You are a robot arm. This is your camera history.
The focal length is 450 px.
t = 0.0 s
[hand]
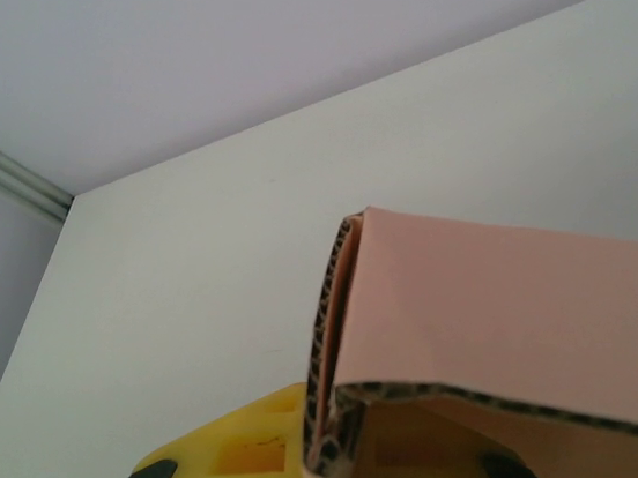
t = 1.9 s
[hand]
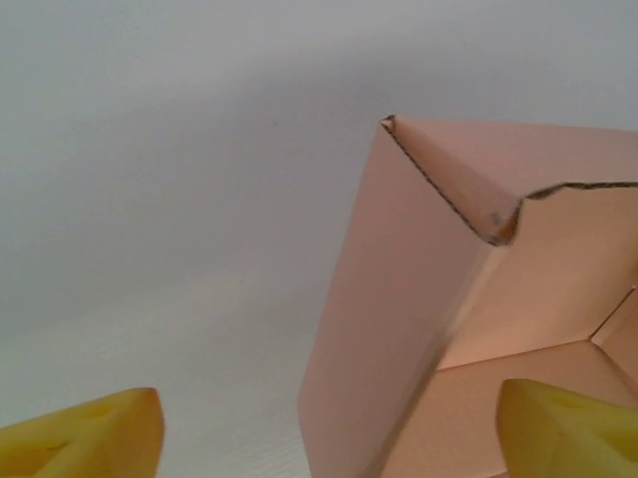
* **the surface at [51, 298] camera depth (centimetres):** 26.0
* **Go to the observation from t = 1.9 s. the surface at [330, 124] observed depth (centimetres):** 31.0
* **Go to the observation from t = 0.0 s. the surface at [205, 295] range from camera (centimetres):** 40.4
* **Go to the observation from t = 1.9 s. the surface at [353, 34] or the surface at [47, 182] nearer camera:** surface at [47, 182]
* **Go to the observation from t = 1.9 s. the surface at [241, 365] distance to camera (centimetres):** 25.7
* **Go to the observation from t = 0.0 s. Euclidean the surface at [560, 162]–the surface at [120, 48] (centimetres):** 43.3
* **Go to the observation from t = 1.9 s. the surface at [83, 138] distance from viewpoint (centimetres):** 29.2
